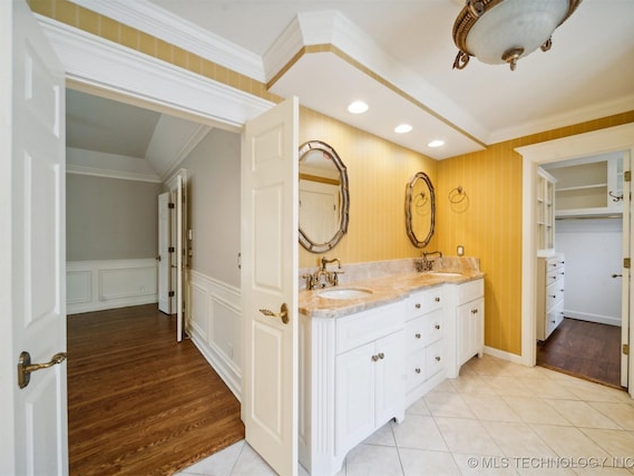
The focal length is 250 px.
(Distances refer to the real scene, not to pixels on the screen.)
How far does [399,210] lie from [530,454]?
2.06 meters

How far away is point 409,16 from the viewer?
4.42ft

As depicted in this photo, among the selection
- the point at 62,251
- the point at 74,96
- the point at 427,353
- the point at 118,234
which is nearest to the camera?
the point at 62,251

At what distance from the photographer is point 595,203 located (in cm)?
379

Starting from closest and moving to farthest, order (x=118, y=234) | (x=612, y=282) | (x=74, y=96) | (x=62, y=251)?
(x=62, y=251) < (x=74, y=96) < (x=612, y=282) < (x=118, y=234)

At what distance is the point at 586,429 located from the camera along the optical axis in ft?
5.70

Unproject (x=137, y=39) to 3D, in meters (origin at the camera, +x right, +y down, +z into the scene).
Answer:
(-0.91, -1.01, 1.28)

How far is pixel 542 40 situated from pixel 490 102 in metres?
1.18

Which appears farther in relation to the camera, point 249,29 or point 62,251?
point 249,29

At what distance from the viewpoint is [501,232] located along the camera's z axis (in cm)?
277

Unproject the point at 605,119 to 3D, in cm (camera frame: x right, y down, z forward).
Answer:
(252, -103, 224)

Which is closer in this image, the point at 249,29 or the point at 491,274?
the point at 249,29

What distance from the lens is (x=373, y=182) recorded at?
2.50 meters

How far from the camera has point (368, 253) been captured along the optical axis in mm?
2455

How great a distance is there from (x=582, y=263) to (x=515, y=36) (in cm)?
454

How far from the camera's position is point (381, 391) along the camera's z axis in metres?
1.60

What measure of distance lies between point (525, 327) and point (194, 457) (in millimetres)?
3085

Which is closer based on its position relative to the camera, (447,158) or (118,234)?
(447,158)

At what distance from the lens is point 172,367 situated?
2.55 m

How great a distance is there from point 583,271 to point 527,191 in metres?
2.64

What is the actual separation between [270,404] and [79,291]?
4.79m

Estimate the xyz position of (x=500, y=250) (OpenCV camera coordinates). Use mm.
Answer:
(1994, 132, 2774)

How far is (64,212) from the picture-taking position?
3.55 ft
